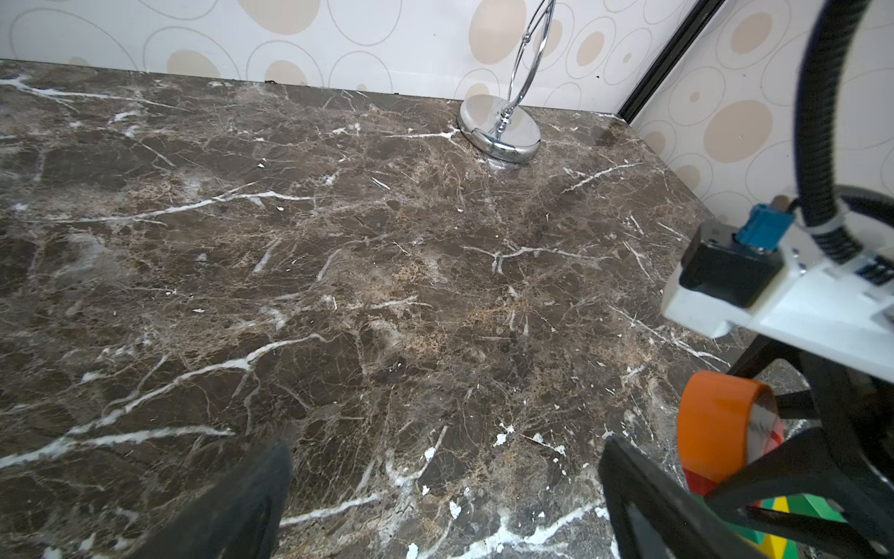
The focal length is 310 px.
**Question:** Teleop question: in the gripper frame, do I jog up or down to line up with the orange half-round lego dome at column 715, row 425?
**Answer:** down

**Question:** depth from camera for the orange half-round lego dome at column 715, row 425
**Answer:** 17.8cm

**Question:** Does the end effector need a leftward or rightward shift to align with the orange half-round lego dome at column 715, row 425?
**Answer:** right

